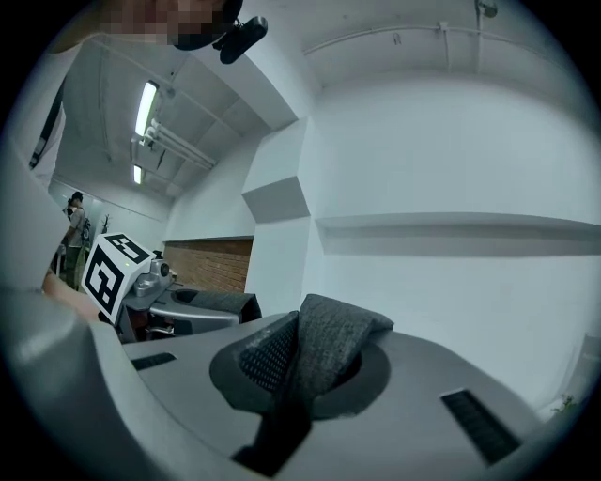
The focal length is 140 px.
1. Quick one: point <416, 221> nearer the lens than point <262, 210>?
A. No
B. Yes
B. Yes
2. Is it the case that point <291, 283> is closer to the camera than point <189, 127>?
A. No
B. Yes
B. Yes
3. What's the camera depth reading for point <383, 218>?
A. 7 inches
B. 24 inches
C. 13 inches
B. 24 inches
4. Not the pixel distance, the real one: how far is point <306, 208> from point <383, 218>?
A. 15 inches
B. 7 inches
A. 15 inches
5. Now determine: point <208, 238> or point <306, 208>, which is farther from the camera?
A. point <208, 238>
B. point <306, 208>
A. point <208, 238>
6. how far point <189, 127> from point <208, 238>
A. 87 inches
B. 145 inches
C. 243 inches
A. 87 inches
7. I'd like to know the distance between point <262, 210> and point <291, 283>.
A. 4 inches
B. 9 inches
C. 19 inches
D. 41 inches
C. 19 inches
